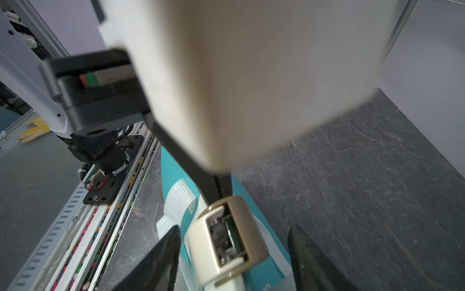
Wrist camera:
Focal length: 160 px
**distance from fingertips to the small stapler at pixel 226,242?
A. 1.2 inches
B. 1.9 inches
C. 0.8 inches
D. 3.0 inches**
C.

